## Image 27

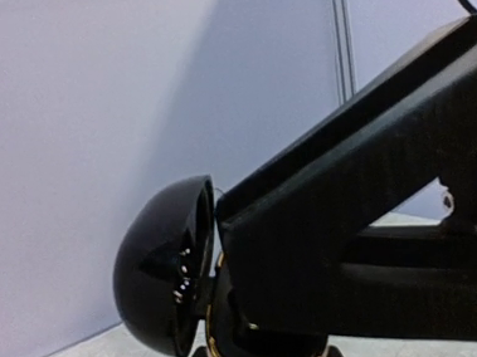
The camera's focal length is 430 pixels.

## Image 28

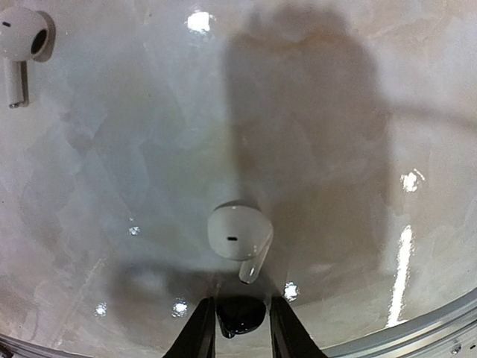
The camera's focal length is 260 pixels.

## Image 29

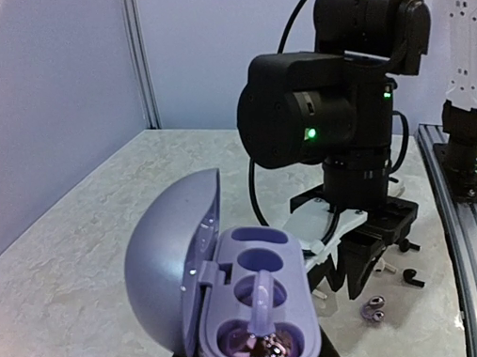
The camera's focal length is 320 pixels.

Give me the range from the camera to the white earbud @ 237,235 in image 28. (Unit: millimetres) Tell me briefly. 73mm, roughly.
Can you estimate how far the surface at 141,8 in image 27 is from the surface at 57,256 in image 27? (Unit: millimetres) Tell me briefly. Roughly 389mm in a straight line.
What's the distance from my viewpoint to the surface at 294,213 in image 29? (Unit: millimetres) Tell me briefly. I'd estimate 251mm.
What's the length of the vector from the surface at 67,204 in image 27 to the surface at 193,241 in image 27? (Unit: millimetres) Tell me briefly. They're about 542mm apart.
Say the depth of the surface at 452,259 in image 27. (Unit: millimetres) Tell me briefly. Depth: 84mm.
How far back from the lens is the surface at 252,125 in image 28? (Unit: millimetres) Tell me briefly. Somewhere near 63mm.
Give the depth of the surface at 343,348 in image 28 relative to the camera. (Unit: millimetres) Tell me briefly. It's roughly 115mm from the lens.
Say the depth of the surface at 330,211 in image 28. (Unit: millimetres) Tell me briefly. 73mm from the camera.
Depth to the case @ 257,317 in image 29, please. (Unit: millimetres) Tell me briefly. Its depth is about 61mm.
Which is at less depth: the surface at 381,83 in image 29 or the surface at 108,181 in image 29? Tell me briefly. The surface at 381,83 in image 29 is closest.
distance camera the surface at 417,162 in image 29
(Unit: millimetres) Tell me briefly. It's roughly 548mm from the lens.
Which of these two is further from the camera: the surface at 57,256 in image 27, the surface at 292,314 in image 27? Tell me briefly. The surface at 57,256 in image 27 sits farther back.
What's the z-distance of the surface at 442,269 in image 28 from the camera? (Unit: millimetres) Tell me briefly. 86mm, roughly.
